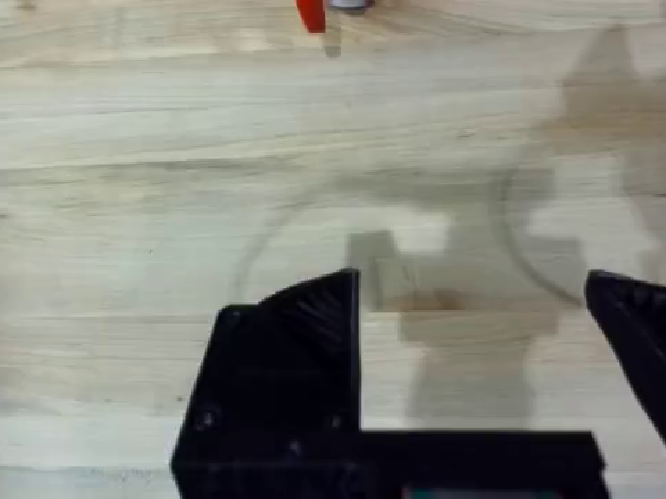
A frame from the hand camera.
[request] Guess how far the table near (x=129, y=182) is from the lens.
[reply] I'd say 46.7 cm.
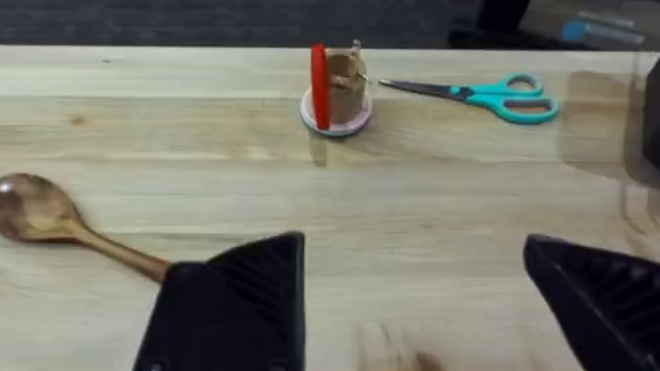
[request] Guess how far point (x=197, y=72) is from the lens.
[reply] I'd say 60.2 cm.
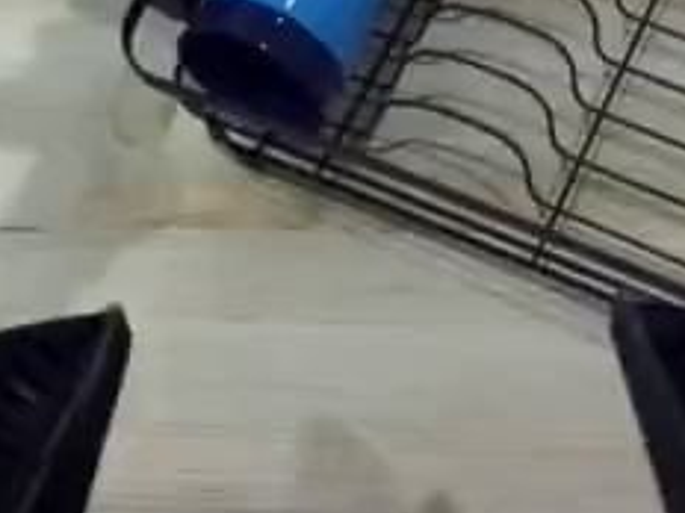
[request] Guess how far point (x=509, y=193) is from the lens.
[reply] I'd say 50.9 cm.
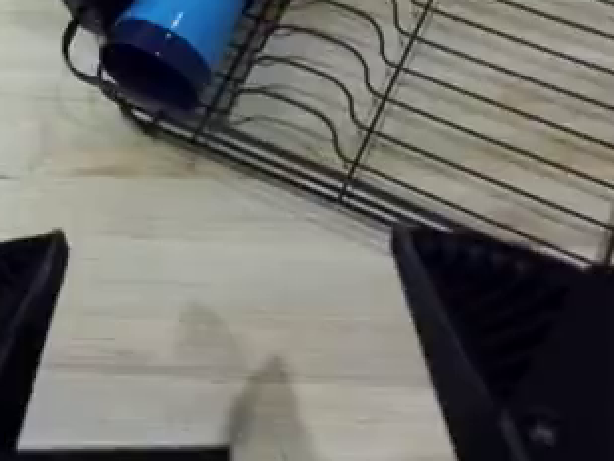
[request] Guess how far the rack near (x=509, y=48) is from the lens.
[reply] I'd say 53.6 cm.
